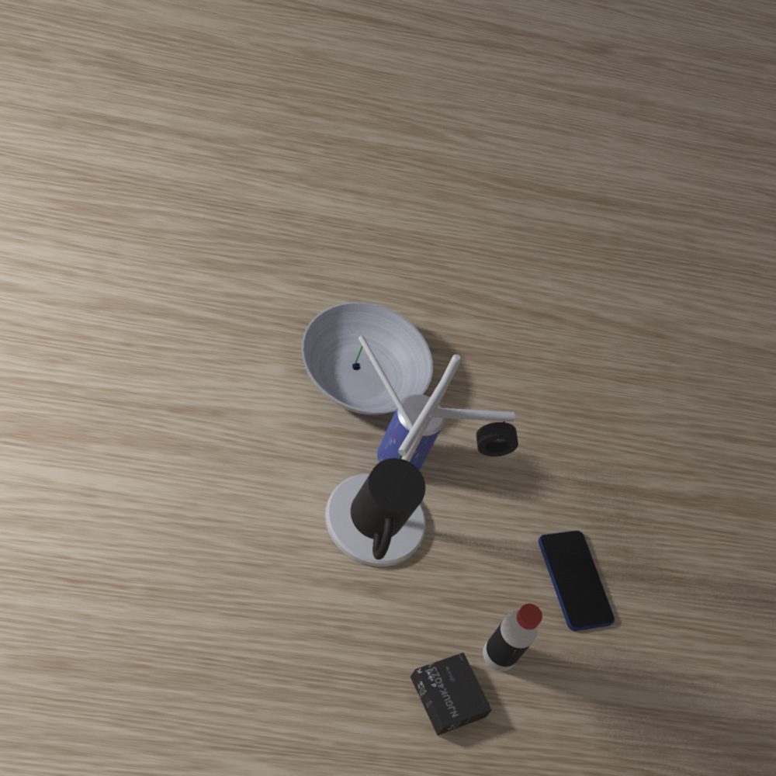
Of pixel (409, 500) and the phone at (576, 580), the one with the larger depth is the phone at (576, 580).
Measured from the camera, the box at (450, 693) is 5.7 feet away.
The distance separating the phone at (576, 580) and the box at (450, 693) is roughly 0.9 feet.
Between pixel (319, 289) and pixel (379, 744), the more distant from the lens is pixel (319, 289).
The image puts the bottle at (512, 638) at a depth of 5.7 feet.
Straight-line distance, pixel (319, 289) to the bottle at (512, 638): 2.1 feet.
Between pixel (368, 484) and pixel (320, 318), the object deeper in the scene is pixel (320, 318).
